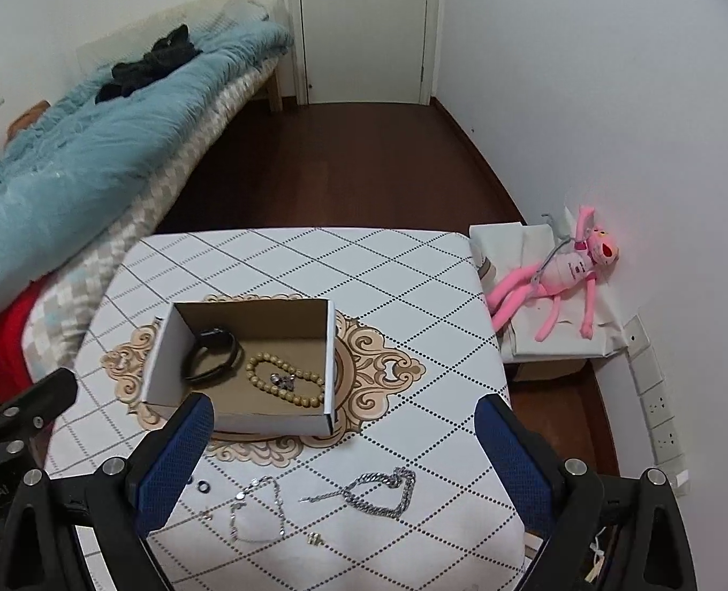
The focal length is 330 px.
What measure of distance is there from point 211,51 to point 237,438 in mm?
1474

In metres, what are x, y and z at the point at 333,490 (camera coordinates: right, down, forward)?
(-0.027, 0.186, 0.275)

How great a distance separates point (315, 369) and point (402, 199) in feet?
3.596

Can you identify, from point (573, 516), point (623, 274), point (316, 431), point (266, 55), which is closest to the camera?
point (573, 516)

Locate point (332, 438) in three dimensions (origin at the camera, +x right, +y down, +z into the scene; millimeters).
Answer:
(-30, 143, 309)

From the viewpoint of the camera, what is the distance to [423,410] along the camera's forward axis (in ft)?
1.085

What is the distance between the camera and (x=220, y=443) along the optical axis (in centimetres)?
29.6

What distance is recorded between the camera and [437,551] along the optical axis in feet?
0.778

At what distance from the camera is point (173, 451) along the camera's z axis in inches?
2.89

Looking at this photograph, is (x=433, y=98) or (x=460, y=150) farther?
(x=433, y=98)

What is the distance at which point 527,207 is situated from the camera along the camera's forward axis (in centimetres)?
109.9

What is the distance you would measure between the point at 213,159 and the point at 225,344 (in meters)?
1.549

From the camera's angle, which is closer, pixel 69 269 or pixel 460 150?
pixel 69 269

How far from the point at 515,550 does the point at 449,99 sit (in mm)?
2167

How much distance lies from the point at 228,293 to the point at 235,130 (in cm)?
180.7

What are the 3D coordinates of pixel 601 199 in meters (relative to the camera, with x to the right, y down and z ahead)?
(0.634, -0.255, 0.681)

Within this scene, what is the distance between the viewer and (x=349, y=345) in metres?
0.378

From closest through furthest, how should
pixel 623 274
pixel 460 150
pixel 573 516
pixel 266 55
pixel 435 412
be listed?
1. pixel 573 516
2. pixel 435 412
3. pixel 623 274
4. pixel 266 55
5. pixel 460 150

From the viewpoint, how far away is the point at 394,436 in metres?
0.312

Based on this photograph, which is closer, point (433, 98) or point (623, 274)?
point (623, 274)

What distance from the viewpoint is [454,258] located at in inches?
18.59

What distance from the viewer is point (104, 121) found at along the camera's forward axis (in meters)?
0.501

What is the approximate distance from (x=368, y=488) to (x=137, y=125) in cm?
78.7
